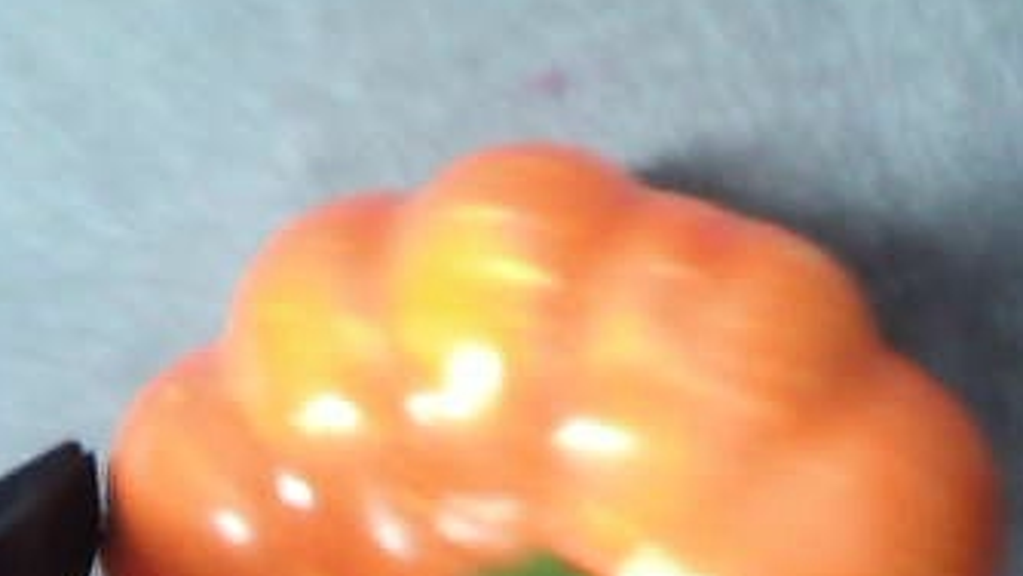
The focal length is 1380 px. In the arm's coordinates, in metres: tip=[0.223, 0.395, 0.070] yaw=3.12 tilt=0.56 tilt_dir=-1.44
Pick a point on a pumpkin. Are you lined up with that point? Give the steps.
Pumpkin: at (552, 369)
Where the gripper would land: (586, 484)
Gap right in the image ~ -0.001 m
Gap up in the image ~ 0.010 m
Image right, in the arm's axes = (cos(yaw), sin(yaw)) = (cos(3.12), sin(3.12)) = (-1.000, 0.022)
Image up, in the arm's axes = (-sin(yaw), cos(yaw)) = (-0.022, -1.000)
Move = gap right * image right + gap up * image up = -0.001 * (-1.000, 0.022) + 0.010 * (-0.022, -1.000) = (0.001, -0.010) m
Goal = tip + move = (0.223, 0.395) + (0.001, -0.010) = (0.224, 0.385) m
Length of the move = sqrt(0.001**2 + (-0.010)**2) = 0.010 m
Lined up (within 0.02 m)? 0.010 < 0.02, so yes
